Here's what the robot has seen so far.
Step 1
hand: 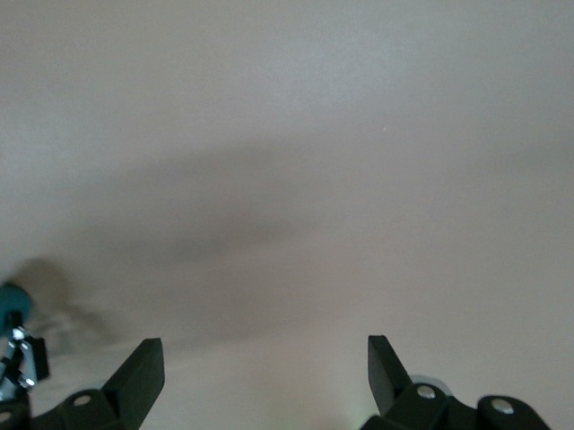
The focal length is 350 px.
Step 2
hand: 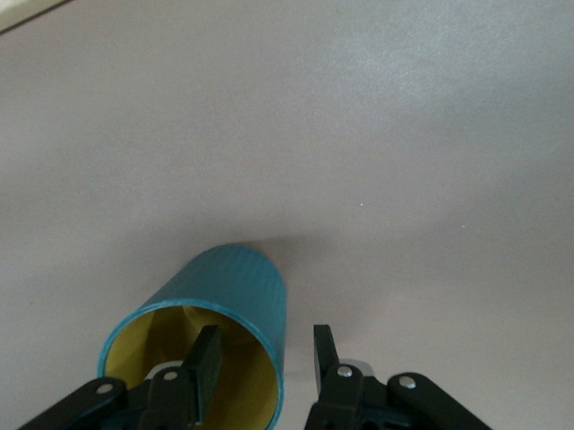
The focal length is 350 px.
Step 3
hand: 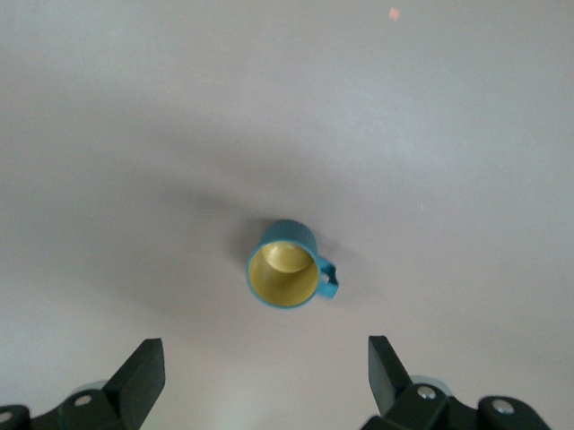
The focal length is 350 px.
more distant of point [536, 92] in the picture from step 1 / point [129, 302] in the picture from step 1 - point [129, 302] in the picture from step 1
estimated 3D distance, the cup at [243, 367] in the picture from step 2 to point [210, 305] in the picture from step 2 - 8.1 cm
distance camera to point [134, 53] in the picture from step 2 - 21.1 cm
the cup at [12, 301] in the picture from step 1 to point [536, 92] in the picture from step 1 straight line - 78.4 cm
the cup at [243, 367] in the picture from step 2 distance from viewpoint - 19.7 cm
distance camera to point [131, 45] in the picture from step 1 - 43.0 cm
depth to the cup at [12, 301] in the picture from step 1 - 49.8 cm
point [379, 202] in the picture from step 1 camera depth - 49.7 cm
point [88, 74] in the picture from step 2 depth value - 21.3 cm
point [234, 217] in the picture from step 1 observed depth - 50.0 cm
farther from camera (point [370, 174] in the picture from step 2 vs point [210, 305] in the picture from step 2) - point [370, 174] in the picture from step 2
